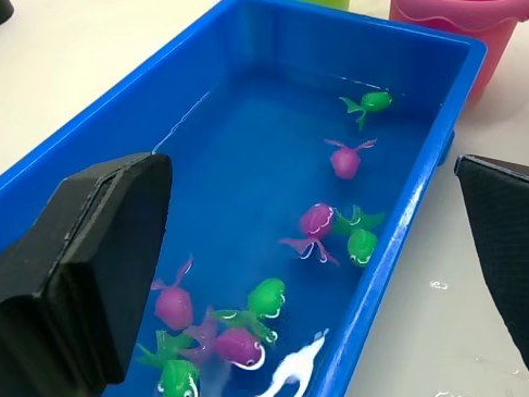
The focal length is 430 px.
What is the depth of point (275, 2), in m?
0.334
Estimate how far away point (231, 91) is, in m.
0.360
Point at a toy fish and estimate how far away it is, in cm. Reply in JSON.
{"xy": [375, 101], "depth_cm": 32.6}
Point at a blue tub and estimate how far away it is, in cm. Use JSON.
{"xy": [236, 99], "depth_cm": 35.6}
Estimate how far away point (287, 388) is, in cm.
19.9
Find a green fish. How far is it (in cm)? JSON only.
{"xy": [177, 385], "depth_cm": 19.2}
